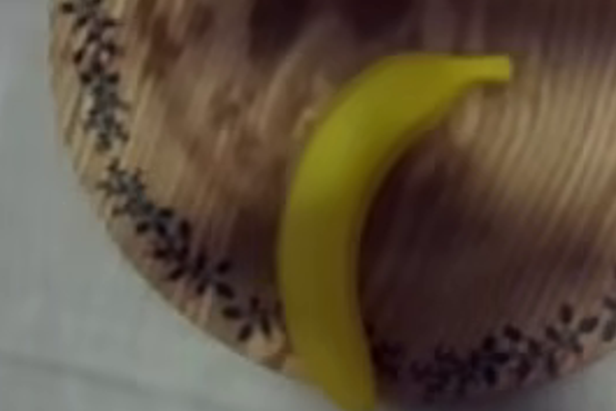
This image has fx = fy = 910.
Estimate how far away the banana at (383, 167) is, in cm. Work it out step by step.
True size ≈ 12.6 cm
Endpoints: (302, 364), (431, 53)
Apparent size = √((431 − 302)² + (364 − 53)²) = 337 px
Distance from the camera = focal length × true size / apparent size = 910 × 12.6 / 337 = 34.0 cm
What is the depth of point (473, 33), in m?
0.34
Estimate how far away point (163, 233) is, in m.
0.37
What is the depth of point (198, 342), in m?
0.39
